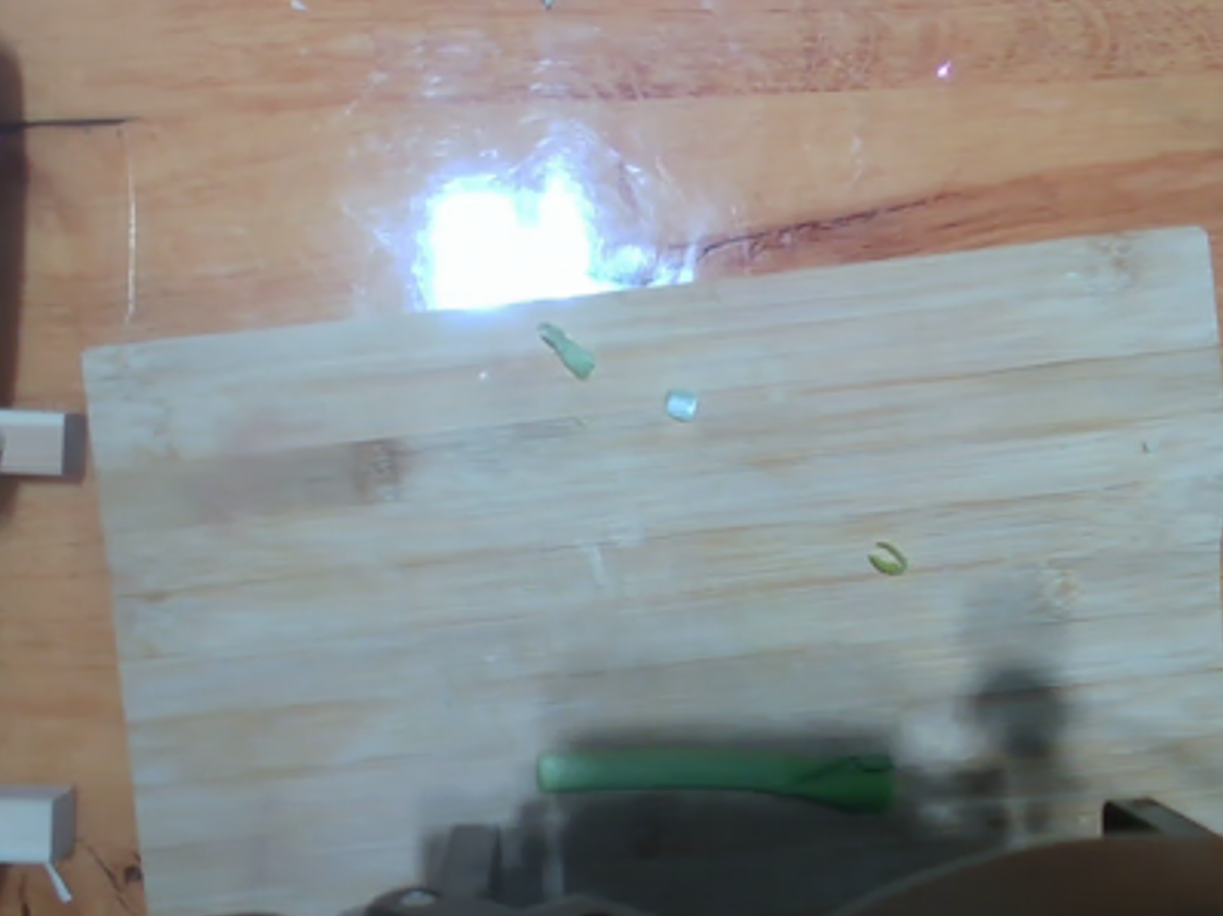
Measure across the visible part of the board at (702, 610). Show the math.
True size ~ 32.4 cm
Edge pixels: (124, 675), (1218, 553)
Size in pixels = sqrt((1218 - 124)**2 + (675 - 553)**2) = 1101 px
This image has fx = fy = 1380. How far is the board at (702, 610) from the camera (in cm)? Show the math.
Distance = focal length * true size / size in pixels = 1380 * 32.4 / 1101 = 40.6 cm
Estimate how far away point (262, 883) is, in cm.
41.3
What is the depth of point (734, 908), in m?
0.41
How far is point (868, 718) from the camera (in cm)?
40.9
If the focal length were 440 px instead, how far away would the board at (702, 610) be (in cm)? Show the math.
Distance = focal length * true size / size in pixels = 440 * 32.4 / 1101 = 12.9 cm
